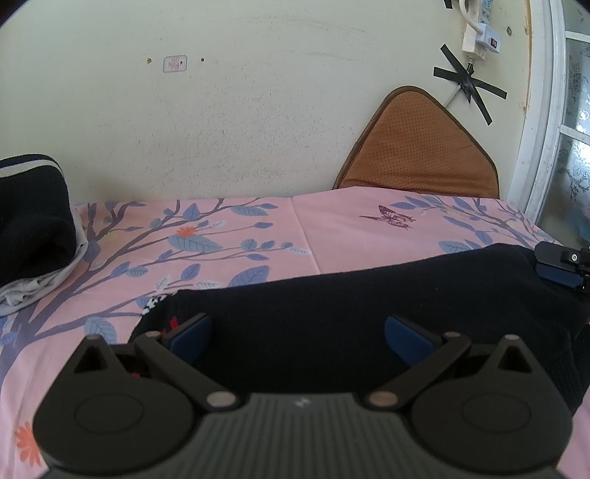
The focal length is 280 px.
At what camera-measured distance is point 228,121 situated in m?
0.36

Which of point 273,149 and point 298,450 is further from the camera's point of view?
point 273,149

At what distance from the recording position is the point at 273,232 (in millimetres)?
332

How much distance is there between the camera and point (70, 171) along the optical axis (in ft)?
1.05

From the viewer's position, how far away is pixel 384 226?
0.35 metres

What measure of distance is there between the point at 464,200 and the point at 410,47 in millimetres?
311

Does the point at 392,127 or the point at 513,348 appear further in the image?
the point at 392,127

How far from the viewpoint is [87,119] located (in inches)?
11.37

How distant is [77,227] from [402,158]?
49.4 cm

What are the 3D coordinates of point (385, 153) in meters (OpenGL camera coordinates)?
(0.144, 0.172, -0.435)

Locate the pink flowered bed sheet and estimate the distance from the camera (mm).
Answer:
(257, 235), 323 mm

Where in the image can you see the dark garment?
(350, 301)

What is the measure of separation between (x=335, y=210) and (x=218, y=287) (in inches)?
8.22

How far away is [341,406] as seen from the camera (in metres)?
0.06

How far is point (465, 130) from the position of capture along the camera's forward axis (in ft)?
1.47

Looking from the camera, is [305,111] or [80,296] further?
[305,111]

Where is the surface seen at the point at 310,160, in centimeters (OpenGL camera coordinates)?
(1.4, 15.1, -42.5)

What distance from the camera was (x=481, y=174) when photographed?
1.646ft

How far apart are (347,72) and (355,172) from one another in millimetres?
170
